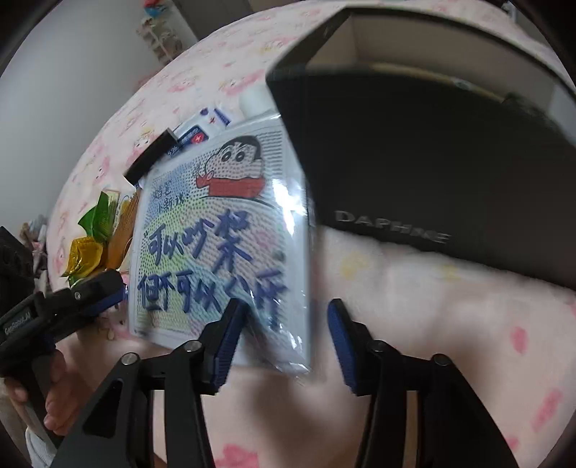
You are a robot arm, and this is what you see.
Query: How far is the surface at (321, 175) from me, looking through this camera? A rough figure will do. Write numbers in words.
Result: ten centimetres
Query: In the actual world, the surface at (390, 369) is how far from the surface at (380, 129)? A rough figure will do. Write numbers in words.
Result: eight centimetres
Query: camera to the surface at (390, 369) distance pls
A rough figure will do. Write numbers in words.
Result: six centimetres
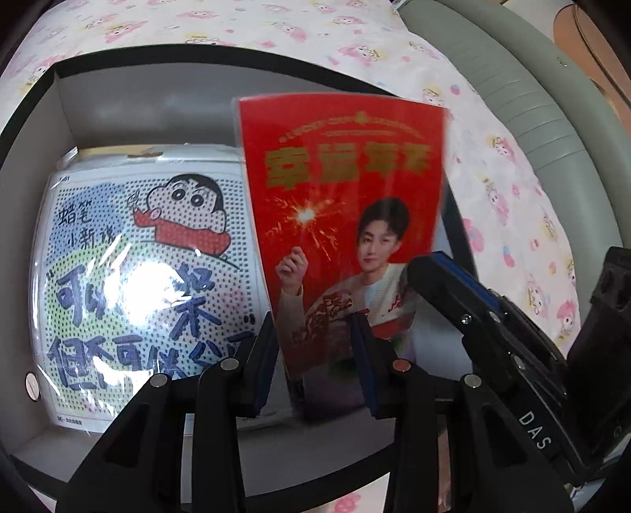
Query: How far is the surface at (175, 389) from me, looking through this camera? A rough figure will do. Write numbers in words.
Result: seven centimetres
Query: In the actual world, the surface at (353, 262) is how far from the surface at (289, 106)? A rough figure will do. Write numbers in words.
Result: seven centimetres
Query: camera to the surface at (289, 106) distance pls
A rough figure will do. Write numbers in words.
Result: six centimetres
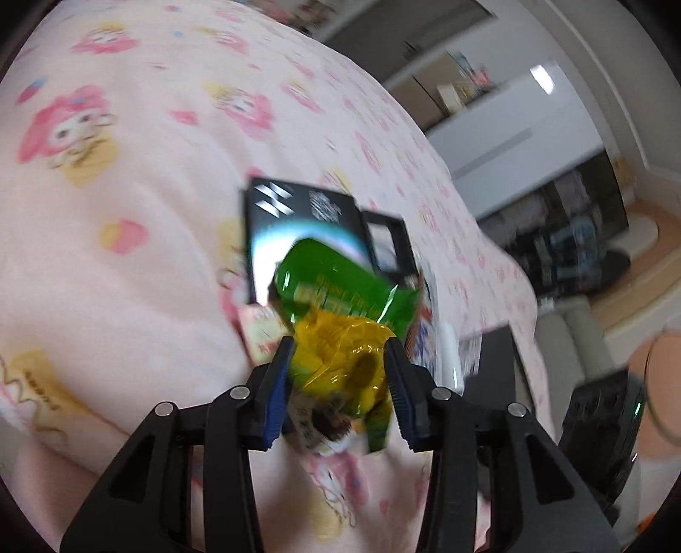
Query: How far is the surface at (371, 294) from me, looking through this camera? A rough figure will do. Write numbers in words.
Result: fifteen centimetres
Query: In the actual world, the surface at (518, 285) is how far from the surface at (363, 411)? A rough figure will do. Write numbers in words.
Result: one hundred thirty centimetres
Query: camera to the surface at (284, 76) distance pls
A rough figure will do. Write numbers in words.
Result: thirty-two centimetres
